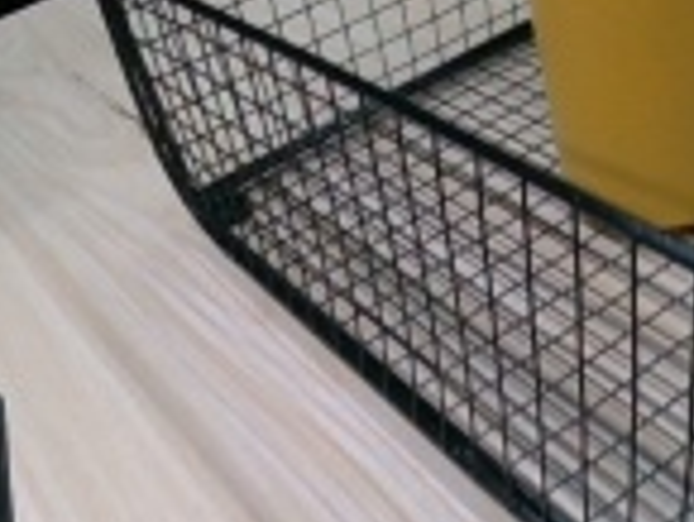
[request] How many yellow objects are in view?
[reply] There is one yellow object in view.
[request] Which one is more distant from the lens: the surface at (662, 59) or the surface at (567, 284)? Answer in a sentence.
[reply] Looking at the surface at (662, 59) and the surface at (567, 284), the one further back is the surface at (567, 284).
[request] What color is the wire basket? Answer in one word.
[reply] Black
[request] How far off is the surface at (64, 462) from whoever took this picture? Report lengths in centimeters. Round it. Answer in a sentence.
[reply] In camera coordinates, the surface at (64, 462) has a depth of 30 cm.
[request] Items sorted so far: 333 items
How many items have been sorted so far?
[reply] 333 items
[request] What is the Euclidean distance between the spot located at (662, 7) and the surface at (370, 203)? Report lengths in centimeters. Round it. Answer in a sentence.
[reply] A string stretched from the spot located at (662, 7) to the surface at (370, 203) would measure 14 cm.
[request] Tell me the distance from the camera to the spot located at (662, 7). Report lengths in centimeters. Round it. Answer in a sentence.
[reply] The depth of the spot located at (662, 7) is 26 cm.
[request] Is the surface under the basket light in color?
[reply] Yes, it is light.
